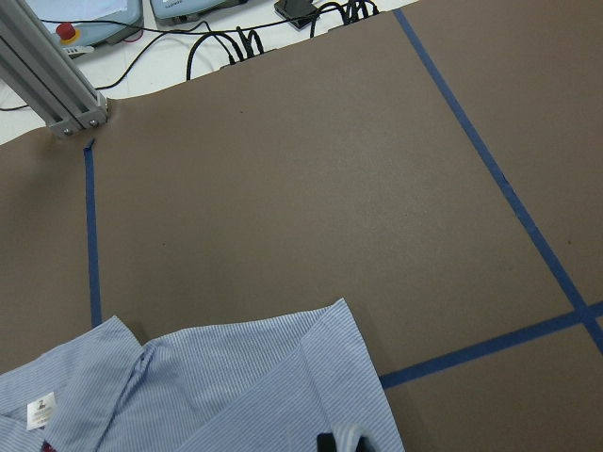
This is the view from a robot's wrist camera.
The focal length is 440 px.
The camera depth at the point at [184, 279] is 410 millimetres.
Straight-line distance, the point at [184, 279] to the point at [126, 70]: 483 millimetres.
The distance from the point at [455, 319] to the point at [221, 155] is 286 millimetres.
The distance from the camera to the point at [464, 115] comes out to 442 millimetres.
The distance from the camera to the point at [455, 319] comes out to 351 millimetres.
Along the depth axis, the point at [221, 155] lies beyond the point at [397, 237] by 80 millimetres.
